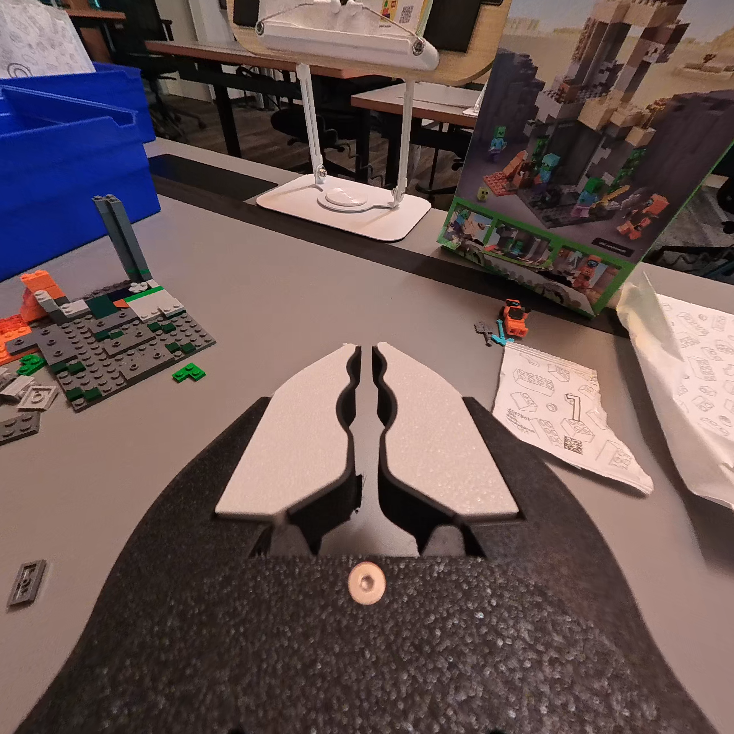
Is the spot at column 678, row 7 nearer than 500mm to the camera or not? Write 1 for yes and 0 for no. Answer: 1
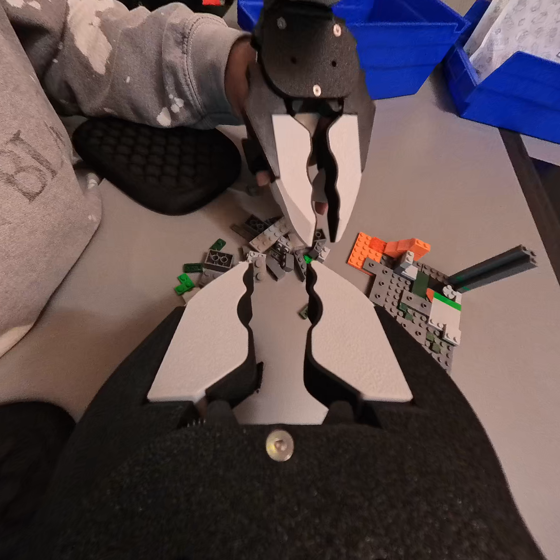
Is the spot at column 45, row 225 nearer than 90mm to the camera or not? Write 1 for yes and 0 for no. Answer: 0
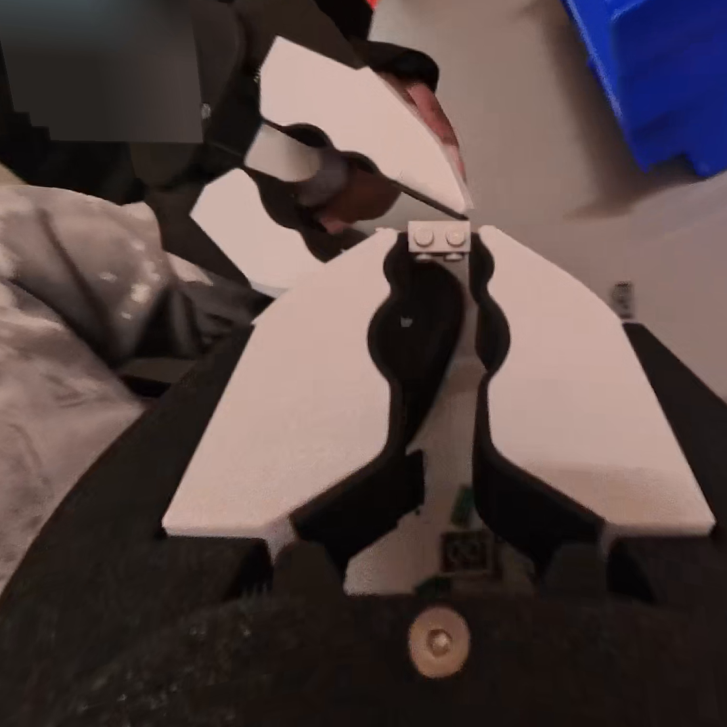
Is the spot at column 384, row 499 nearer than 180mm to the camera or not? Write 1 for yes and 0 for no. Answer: 1
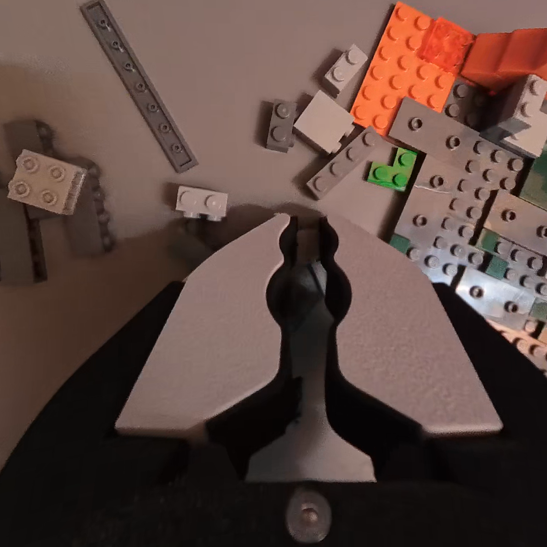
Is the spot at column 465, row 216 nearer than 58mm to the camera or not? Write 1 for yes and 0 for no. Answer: 0
